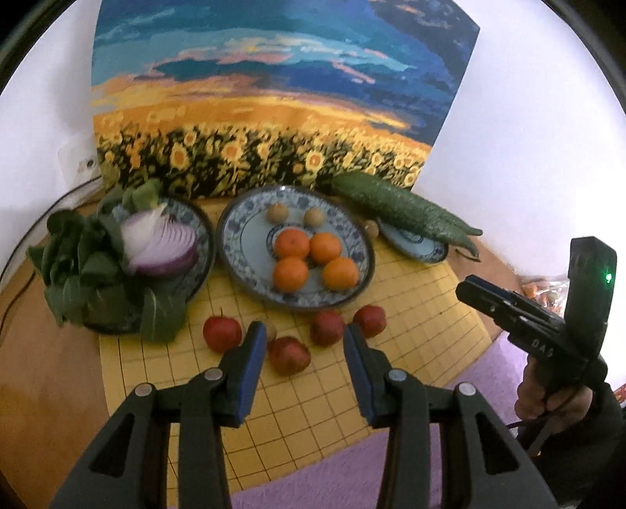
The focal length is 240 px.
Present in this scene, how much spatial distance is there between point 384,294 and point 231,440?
21.8 centimetres

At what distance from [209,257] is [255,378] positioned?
152mm

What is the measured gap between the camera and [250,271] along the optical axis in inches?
8.96

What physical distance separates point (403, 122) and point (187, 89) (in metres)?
0.288

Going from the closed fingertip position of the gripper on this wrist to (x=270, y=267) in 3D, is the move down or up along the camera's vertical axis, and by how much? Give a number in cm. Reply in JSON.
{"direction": "up", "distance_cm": 3.4}

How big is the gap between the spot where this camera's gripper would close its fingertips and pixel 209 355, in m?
0.098

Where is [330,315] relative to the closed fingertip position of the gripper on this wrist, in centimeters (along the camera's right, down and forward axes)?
(2.3, 0.6, 6.8)

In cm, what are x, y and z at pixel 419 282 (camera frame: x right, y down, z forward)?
(15.5, 2.0, 29.3)

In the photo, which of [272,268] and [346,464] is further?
[272,268]

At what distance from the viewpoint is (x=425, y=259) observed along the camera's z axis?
0.309 metres

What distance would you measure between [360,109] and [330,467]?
15.15 inches

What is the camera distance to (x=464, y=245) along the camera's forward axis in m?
0.327

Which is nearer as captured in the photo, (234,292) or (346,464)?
(346,464)

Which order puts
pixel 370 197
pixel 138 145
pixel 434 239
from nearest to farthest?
pixel 138 145 < pixel 370 197 < pixel 434 239

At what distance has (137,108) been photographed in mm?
160

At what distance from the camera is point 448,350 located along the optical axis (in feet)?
0.793

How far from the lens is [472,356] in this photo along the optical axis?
245mm

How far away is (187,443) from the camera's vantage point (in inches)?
1.75

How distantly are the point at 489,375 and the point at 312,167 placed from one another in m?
0.377

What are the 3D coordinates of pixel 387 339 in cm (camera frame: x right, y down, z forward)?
(8.8, 7.5, 23.1)

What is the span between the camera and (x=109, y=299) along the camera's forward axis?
126 mm

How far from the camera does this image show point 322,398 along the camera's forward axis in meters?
0.182

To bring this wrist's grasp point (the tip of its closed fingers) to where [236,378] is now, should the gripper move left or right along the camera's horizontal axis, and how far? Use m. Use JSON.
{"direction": "left", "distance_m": 0.023}

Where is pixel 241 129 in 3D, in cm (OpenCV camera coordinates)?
(-6.8, -15.4, 23.0)

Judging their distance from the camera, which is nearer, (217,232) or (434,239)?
(217,232)

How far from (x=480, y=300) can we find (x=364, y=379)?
144 millimetres

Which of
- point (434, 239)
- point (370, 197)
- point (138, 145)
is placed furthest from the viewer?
point (434, 239)
